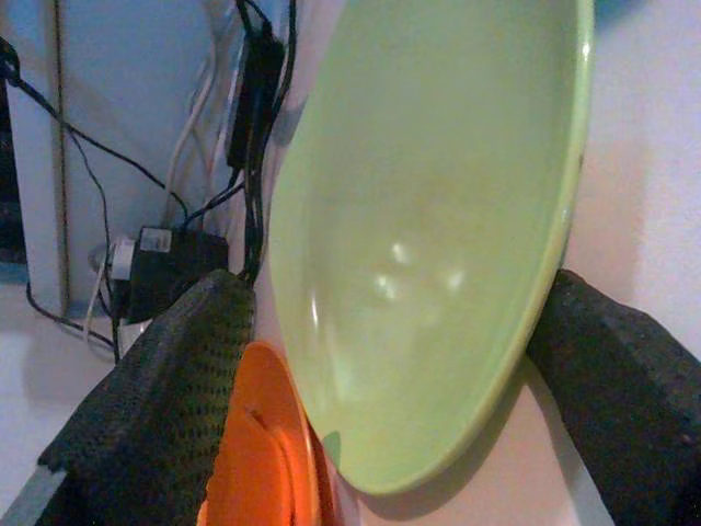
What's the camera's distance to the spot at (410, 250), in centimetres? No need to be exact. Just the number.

15

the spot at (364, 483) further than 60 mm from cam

Yes

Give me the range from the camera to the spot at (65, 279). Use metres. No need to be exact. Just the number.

0.63

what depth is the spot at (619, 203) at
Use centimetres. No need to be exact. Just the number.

9

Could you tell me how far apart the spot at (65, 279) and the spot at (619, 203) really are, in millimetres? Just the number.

715

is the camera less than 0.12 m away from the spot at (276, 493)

No

